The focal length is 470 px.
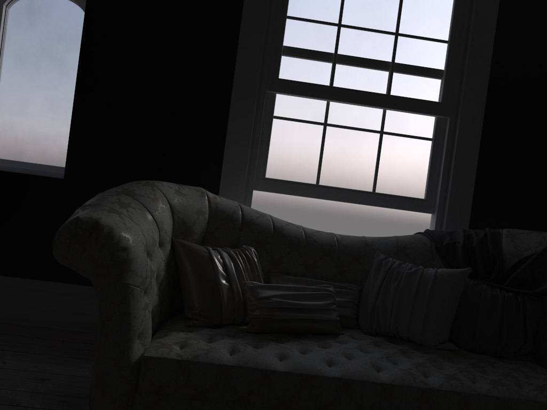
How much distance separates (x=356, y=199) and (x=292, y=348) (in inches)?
64.2

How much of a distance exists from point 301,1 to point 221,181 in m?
1.42

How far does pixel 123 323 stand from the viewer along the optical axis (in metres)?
1.84

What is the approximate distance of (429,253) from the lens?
291 centimetres

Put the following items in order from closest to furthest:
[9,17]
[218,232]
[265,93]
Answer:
[218,232]
[265,93]
[9,17]

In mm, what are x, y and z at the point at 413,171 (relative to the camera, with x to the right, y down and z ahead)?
(1049, -326, 3555)

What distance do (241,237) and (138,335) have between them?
1020 millimetres

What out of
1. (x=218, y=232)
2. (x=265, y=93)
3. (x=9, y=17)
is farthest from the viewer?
(x=9, y=17)

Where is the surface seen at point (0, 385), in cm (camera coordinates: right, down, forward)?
(-137, 86, 238)

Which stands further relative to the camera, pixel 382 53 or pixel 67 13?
pixel 67 13

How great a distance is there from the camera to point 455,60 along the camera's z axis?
11.4 feet

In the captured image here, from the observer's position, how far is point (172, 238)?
8.16 feet

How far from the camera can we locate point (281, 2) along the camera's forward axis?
3397 mm

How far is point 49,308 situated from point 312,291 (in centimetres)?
207

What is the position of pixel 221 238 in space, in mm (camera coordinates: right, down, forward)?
(-299, 139, 2748)

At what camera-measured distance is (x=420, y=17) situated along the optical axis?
348cm

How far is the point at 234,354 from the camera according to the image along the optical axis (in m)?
2.01

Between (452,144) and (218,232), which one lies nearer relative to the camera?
(218,232)

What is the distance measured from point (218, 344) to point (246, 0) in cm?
245

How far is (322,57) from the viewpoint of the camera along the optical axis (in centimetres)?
345

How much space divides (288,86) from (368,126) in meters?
0.67

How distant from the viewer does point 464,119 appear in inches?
136

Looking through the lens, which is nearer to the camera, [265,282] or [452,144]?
[265,282]
